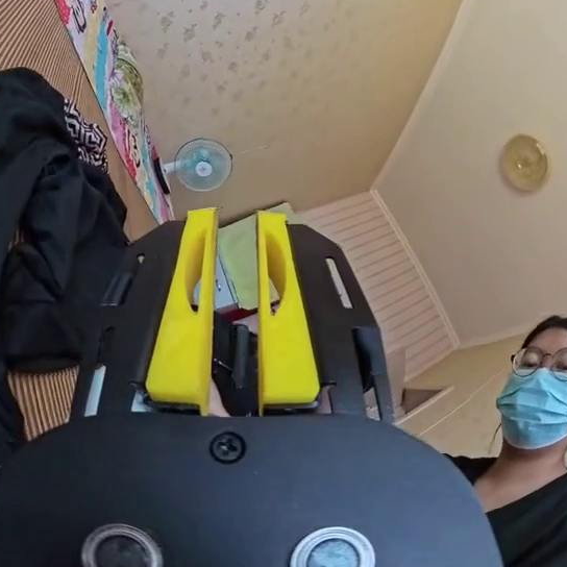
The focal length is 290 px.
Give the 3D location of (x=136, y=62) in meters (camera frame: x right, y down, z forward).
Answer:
(-0.785, -1.179, 1.152)

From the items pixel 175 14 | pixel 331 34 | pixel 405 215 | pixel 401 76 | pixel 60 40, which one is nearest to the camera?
pixel 60 40

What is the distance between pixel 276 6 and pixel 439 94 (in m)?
1.922

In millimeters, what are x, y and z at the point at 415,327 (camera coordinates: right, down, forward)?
(1592, 576, 3443)

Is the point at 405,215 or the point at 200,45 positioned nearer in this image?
the point at 200,45

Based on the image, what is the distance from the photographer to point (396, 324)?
3415 mm

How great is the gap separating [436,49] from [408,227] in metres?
2.133

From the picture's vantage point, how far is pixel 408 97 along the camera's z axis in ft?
7.694

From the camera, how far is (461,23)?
5.274 ft

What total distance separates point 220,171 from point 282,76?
797 millimetres

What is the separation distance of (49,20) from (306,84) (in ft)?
6.094

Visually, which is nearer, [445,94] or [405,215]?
[445,94]

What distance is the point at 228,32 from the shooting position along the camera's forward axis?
1.225 metres

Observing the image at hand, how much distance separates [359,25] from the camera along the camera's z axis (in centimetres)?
145.2

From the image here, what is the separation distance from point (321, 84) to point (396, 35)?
29.00 inches

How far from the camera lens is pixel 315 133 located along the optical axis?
235.3 centimetres

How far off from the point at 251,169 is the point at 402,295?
2.348 meters

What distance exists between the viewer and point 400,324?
11.222ft

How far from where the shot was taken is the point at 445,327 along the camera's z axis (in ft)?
11.503

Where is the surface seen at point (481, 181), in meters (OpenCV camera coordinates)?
(1.905, -0.845, 2.358)

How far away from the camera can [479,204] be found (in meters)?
2.483

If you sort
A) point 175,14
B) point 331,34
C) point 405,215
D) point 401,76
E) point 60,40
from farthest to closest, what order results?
point 405,215
point 401,76
point 331,34
point 175,14
point 60,40

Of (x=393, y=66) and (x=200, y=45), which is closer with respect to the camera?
(x=200, y=45)
